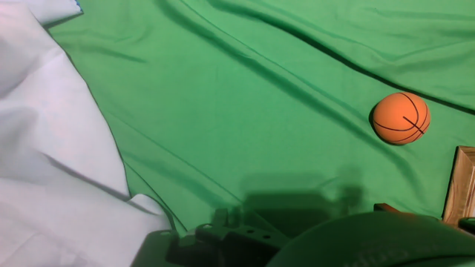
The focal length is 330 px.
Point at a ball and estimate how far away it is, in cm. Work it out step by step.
Pixel: (401, 116)
Edges: (393, 93), (409, 141)
Size in the image = √((409 - 393)² + (141 - 93)²) = 51 px
Actual size ≈ 5.7 cm
Distance from the camera = focal length · actual size / size in the image = 330 · 5.7 / 51 = 36.9 cm
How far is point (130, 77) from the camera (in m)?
0.423
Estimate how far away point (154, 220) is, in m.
0.368
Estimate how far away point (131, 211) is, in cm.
35.3
